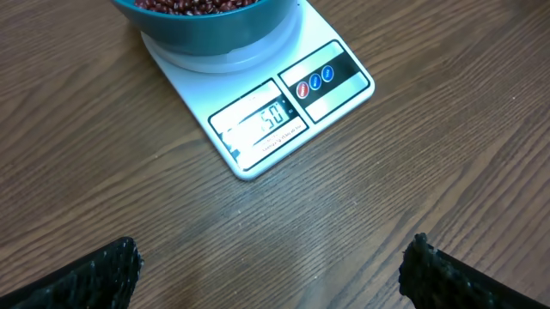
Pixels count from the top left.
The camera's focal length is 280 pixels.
end effector lateral offset to the display at column 267, row 121: 0.7 centimetres left
the display at column 267, row 121 forward offset from fingertips along the approach axis: 15.5 centimetres
